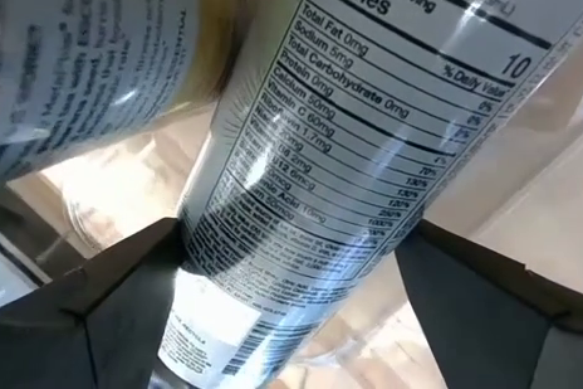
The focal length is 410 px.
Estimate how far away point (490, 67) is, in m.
0.07
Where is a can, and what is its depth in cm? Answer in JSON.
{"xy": [419, 28], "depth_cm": 6.5}
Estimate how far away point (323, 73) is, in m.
0.07
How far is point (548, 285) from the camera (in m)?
0.07
